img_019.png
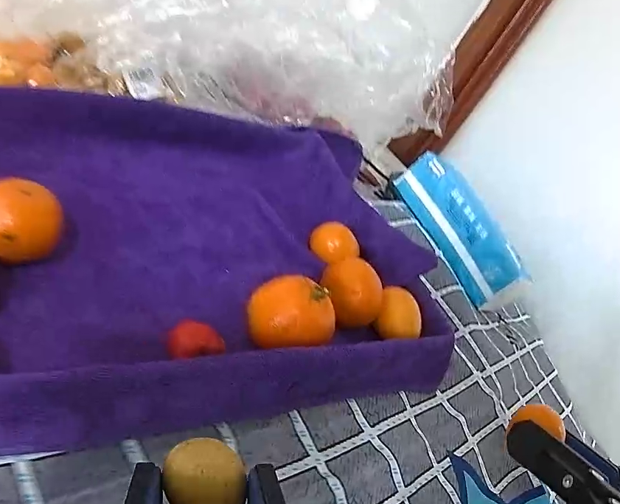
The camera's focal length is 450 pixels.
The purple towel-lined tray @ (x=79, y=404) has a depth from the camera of 0.123 m.
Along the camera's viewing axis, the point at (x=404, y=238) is 0.321 m out.
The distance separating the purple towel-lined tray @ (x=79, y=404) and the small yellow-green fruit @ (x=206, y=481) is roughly 0.053 m.
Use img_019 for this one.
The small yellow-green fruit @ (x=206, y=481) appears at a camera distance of 0.101 m.
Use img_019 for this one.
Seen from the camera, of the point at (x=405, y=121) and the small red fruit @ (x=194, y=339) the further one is the point at (x=405, y=121).
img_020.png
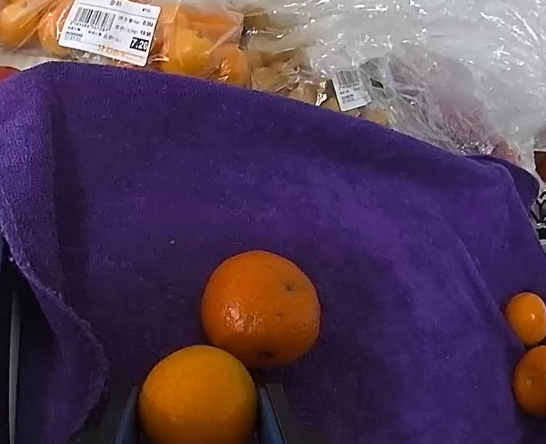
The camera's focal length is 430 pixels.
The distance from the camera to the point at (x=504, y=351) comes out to 0.222 m.
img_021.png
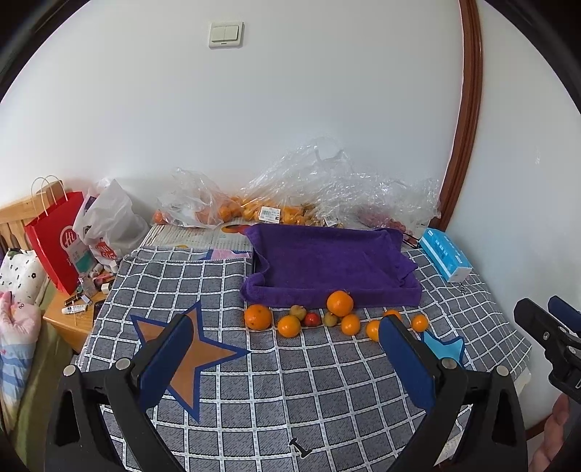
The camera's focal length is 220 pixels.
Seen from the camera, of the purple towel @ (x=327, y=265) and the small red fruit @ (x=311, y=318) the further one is the purple towel.
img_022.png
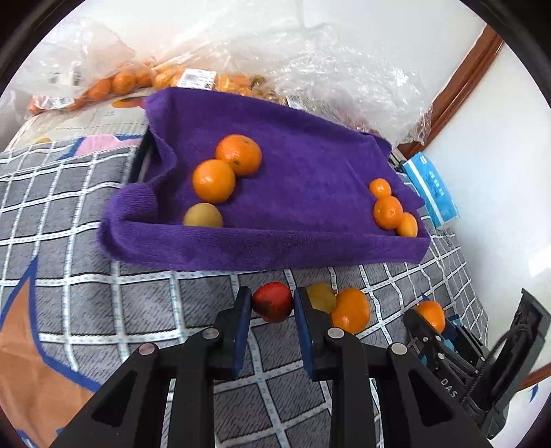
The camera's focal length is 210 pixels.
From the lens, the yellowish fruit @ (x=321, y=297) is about 0.141 m away.
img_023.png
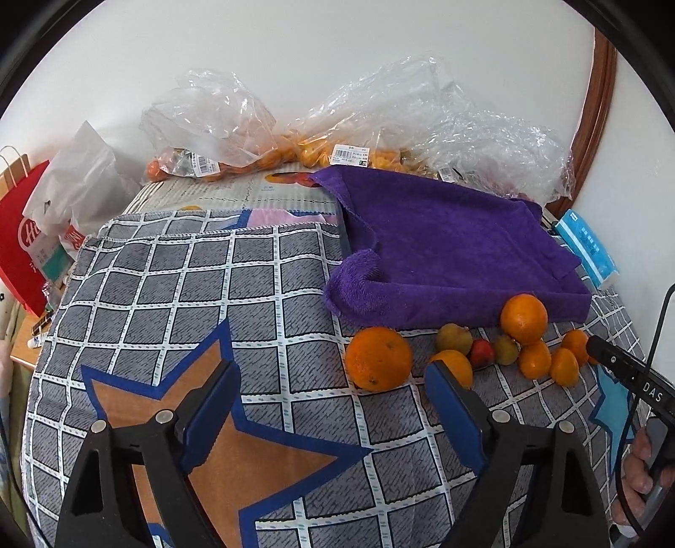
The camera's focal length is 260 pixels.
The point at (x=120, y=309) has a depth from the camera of 0.161 m.
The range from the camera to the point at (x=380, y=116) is 0.328 m.
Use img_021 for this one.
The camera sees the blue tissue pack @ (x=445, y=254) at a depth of 0.454 m.
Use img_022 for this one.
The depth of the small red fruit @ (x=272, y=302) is 0.115 m.
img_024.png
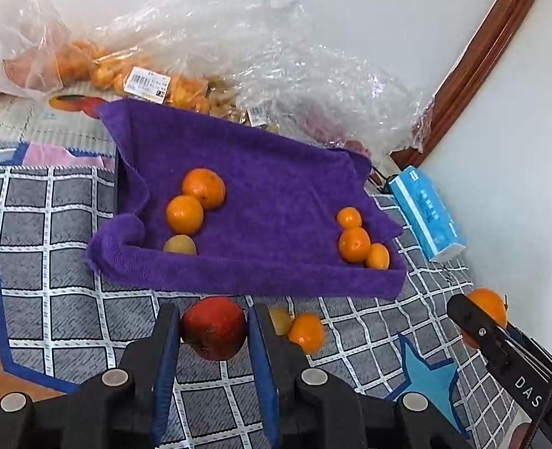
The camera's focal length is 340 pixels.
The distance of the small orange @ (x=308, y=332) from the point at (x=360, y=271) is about 0.102 m.
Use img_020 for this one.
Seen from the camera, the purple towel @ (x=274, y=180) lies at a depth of 0.219 m.
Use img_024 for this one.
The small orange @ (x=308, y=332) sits 0.267 m from the camera.
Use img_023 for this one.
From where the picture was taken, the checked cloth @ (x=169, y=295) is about 0.181 m away.
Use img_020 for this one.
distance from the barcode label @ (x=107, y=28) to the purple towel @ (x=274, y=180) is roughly 0.130 m
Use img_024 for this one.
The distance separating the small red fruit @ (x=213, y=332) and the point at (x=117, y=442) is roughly 0.056 m.
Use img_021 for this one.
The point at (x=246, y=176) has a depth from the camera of 0.605 m.
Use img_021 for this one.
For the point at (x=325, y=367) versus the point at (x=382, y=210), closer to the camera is the point at (x=325, y=367).
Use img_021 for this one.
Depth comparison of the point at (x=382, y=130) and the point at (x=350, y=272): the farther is the point at (x=382, y=130).
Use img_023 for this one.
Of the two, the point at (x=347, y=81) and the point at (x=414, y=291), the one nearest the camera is the point at (x=414, y=291).
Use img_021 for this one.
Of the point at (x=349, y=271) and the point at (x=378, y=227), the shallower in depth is the point at (x=349, y=271).
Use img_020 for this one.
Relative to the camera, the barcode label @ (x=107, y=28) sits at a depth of 0.215 m.
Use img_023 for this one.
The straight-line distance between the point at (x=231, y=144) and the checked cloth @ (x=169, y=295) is 0.189 m.
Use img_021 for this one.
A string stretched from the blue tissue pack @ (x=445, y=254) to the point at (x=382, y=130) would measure 0.397 m.
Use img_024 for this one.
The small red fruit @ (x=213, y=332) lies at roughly 0.113 m from the camera.
